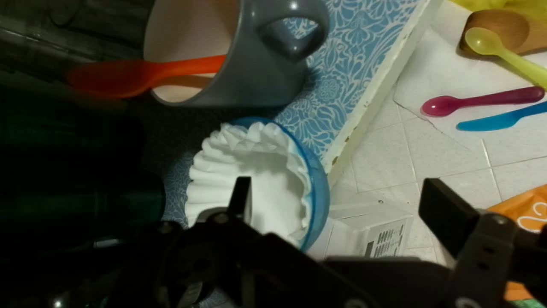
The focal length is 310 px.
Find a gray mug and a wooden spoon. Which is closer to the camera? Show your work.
Gray mug: at (196, 28), depth ≈ 23.9 cm
Wooden spoon: at (521, 31), depth ≈ 44.8 cm
Compare the depths: 23.9 < 44.8
Closer: gray mug
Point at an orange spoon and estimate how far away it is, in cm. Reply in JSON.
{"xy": [113, 79], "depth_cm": 21.0}
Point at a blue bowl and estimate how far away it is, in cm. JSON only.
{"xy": [318, 198], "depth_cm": 19.6}
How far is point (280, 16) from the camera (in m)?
0.18
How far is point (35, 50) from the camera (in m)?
0.30
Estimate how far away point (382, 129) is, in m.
0.57
